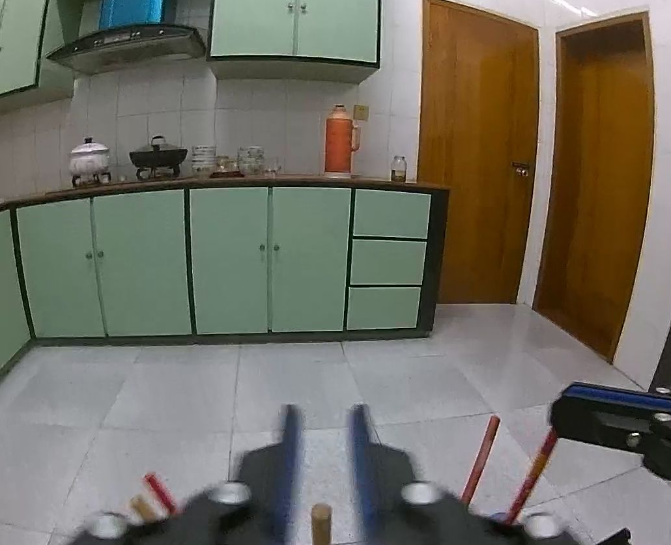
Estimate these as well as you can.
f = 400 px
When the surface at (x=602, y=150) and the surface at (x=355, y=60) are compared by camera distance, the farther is the surface at (x=602, y=150).
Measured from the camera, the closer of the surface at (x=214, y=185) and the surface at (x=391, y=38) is the surface at (x=214, y=185).
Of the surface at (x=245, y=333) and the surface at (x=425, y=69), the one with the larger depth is the surface at (x=425, y=69).
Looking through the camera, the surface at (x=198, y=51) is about 1.84 m away.
